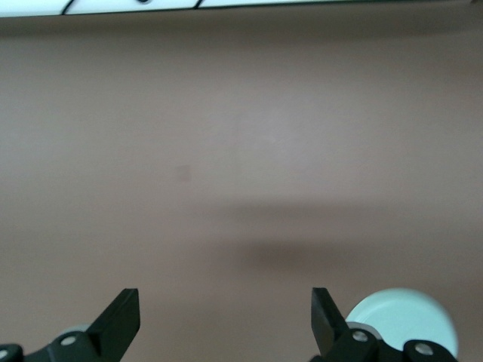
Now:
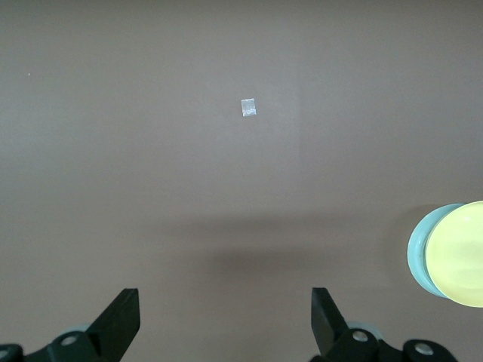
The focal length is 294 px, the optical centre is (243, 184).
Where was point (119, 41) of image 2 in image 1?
[60, 104]
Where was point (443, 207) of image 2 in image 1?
[377, 296]
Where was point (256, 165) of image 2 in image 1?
[186, 235]
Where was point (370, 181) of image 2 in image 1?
[301, 261]
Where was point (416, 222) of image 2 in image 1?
[349, 307]
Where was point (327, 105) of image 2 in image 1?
[258, 180]
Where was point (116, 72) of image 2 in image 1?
[56, 133]
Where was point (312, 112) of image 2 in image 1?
[244, 186]
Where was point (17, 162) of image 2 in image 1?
out of view
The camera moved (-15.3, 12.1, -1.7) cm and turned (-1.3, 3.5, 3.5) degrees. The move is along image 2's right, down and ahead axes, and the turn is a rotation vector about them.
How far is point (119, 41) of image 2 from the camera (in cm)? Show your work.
Match in image 1: (60, 104)
Lens distortion: small
With the camera's turn undone = (60, 104) rotated by (1.3, -3.5, -3.5) degrees = (28, 106)
Disparity in x = 28 - 119 = -91 px
Pixels from centre = 28 - 243 = -215 px
Depth = (focal length × move right - pixels from centre × move ahead) / disparity = (294 × (-15.3) - (-215) × (-1.7)) / (-91) = (-4498.2 - 365.5) / (-91) = -4863.7 / (-91) = 53.4 cm
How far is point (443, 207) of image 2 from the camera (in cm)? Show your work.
Match in image 1: (377, 296)
Lens distortion: small
With the camera's turn undone = (377, 296) rotated by (1.3, -3.5, -3.5) degrees = (361, 278)
Disparity in x = 361 - 443 = -82 px
Pixels from centre = 361 - 243 = 118 px
Depth = (focal length × move right - pixels from centre × move ahead) / disparity = (294 × (-15.3) - 118 × (-1.7)) / (-82) = (-4498.2 - (-200.6)) / (-82) = -4297.6 / (-82) = 52.4 cm
